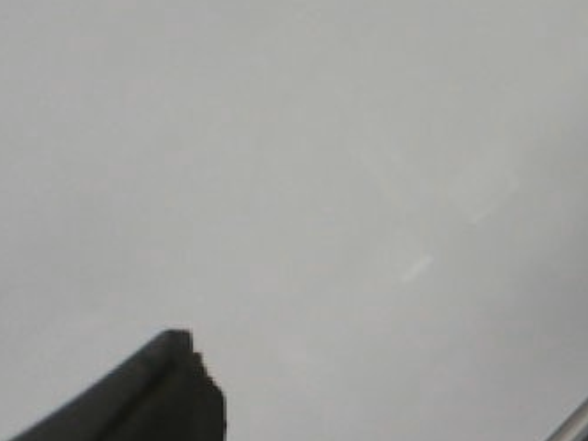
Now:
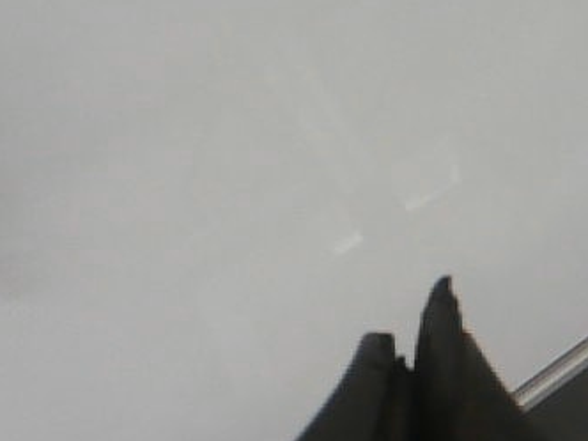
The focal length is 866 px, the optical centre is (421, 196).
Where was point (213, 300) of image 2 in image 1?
[295, 345]
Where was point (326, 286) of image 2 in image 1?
[404, 312]
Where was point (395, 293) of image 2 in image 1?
[474, 307]
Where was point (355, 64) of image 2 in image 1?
[393, 86]
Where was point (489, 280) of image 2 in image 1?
[567, 278]
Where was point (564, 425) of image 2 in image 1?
out of view
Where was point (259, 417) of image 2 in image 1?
out of view
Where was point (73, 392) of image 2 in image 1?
out of view
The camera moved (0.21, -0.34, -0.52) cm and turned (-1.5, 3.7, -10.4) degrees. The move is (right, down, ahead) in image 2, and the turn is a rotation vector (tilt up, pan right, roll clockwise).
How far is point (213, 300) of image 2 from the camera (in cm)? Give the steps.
In image 1: (295, 345)
Lens distortion: small
Corrected for the turn = (295, 345) rotated by (1.5, -3.7, 10.4) degrees = (215, 293)
Parallax in y = 293 - 300 = -7 px, too small to triangulate
Depth: about 35.3 cm
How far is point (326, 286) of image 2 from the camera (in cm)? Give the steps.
In image 1: (404, 312)
Lens distortion: small
Corrected for the turn = (404, 312) rotated by (1.5, -3.7, 10.4) degrees = (330, 280)
Parallax in y = 280 - 286 = -6 px, too small to triangulate
Depth: about 37.7 cm
